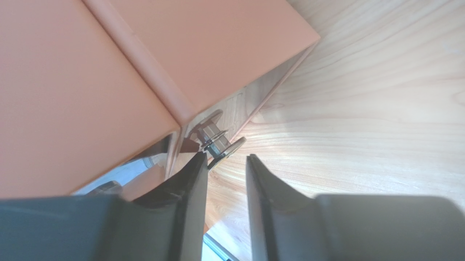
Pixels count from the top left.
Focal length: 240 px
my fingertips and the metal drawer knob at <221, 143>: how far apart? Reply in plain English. Right now, the metal drawer knob at <221, 143> is 0.7 inches from the gripper tips.
